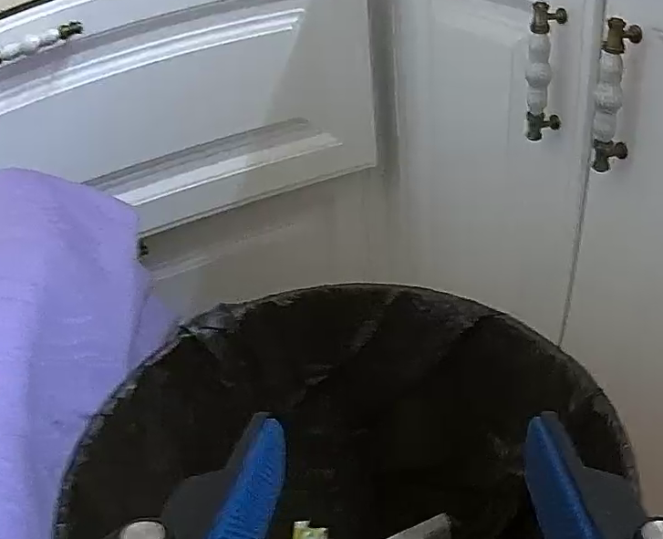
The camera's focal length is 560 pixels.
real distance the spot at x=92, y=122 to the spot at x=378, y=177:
412 millimeters
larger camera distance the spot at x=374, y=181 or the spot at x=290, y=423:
the spot at x=374, y=181
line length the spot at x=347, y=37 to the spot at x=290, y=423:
477 millimeters
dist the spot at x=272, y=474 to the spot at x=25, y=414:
142 millimeters
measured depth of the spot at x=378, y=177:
812 millimeters
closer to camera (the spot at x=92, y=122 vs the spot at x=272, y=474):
the spot at x=272, y=474
